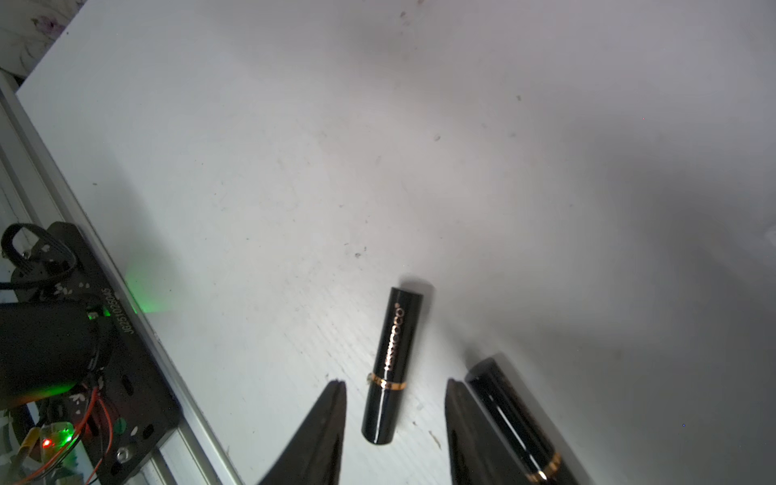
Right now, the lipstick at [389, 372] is 6 cm from the gripper tips.
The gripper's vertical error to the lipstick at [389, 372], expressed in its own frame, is 4 cm down.
